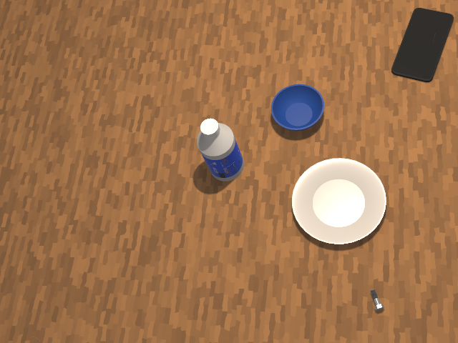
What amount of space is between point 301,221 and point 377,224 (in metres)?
0.124

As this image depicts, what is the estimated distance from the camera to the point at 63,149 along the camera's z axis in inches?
47.92

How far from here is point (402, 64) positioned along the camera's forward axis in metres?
1.142

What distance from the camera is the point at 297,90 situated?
114.7 cm

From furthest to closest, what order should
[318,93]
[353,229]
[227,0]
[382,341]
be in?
[227,0], [318,93], [353,229], [382,341]

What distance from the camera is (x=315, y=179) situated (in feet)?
3.529

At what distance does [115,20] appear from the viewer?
133.4cm

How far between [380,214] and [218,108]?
0.370m

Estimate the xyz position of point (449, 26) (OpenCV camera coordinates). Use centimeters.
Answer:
(41.1, -27.1, 115.7)

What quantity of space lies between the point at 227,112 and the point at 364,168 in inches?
11.19

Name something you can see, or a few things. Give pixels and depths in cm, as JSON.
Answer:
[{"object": "phone", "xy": [422, 44], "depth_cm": 115.2}, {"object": "bottle", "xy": [220, 150], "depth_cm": 102.3}]

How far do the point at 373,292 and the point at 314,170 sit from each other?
0.233m

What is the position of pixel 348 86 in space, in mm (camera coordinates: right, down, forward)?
(222, -159, 1154)

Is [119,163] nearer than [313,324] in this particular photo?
No

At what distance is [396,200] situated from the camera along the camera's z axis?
104.2 cm

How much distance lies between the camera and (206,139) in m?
1.016

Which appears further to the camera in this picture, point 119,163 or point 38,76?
point 38,76

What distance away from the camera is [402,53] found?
3.779ft
